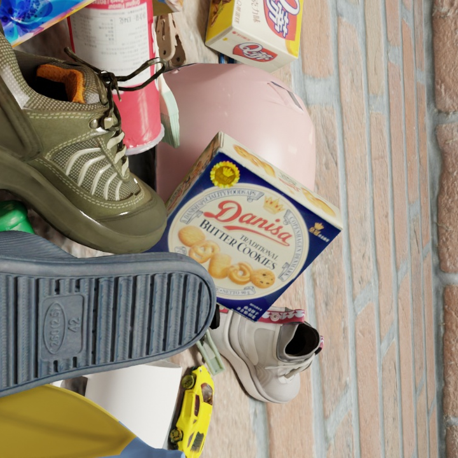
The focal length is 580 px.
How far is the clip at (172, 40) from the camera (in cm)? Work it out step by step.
Edge pixels: (161, 15), (175, 67)
Actual size across the line of sight ≈ 5.9 cm
Size in pixels = √((175 - 161)² + (67 - 15)²) = 54 px
Depth = focal length × actual size / size in pixels = 580 × 5.9 / 54 = 63.4 cm
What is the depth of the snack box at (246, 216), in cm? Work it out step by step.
Edge pixels: (182, 179), (304, 271)
Actual size across the line of sight ≈ 14.8 cm
Size in pixels = √((304 - 182)² + (271 - 179)²) = 153 px
Depth = focal length × actual size / size in pixels = 580 × 14.8 / 153 = 56.1 cm
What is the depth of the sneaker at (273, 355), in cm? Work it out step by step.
Edge pixels: (213, 340), (323, 340)
Actual size across the line of sight ≈ 14.9 cm
Size in pixels = 323 - 213 = 110 px
Depth = focal length × actual size / size in pixels = 580 × 14.9 / 110 = 78.6 cm
